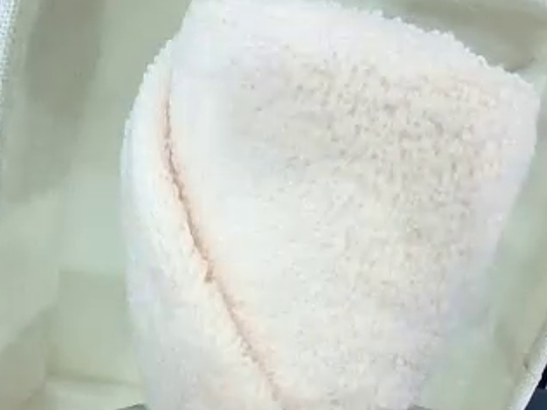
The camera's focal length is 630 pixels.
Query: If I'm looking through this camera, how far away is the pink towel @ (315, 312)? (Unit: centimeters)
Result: Approximately 9.7 cm.
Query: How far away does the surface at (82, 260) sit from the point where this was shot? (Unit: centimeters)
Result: Maybe 31.4 cm.
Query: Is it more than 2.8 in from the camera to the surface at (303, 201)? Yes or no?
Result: yes
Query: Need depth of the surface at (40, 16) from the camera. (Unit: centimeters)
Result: It's roughly 17.3 cm from the lens.
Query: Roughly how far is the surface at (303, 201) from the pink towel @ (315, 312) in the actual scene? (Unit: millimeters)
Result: 18 mm
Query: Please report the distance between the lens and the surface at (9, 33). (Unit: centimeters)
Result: It's roughly 16.2 cm from the lens.
